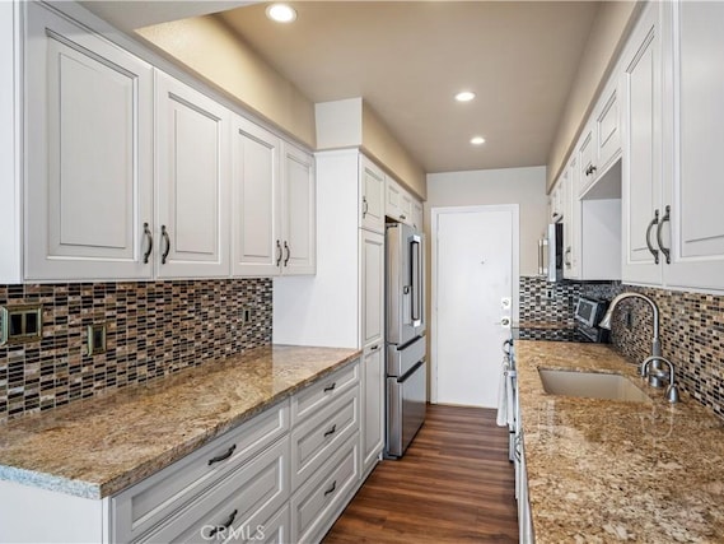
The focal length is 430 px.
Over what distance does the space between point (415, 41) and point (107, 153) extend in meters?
1.41

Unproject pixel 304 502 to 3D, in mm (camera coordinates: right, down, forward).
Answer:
(-263, 1069, 2008)

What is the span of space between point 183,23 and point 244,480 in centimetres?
175

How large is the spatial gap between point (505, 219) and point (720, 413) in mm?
3247

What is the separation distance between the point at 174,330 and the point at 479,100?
7.23 ft

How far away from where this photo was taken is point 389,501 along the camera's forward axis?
103 inches

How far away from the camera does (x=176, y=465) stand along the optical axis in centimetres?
124

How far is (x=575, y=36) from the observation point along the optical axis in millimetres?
1928

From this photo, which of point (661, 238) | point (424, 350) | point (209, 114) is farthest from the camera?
point (424, 350)

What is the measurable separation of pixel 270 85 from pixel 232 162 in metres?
0.53

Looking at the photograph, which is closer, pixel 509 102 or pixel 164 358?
pixel 164 358

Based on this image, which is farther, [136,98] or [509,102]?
[509,102]

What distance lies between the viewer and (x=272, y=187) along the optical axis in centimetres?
237

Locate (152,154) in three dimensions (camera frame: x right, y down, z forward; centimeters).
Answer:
(-75, -42, 157)

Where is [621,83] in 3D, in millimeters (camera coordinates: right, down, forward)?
(905, -656, 1469)

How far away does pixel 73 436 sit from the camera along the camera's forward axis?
4.21ft

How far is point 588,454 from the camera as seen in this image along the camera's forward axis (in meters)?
1.12

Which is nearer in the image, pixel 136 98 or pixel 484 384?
pixel 136 98

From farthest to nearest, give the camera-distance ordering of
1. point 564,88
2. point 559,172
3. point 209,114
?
point 559,172 > point 564,88 > point 209,114

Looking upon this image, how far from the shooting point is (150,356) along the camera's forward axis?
76.3 inches

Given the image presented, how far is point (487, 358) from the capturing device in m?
4.43

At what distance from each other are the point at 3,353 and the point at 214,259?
0.77 m

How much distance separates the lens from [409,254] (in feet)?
11.3
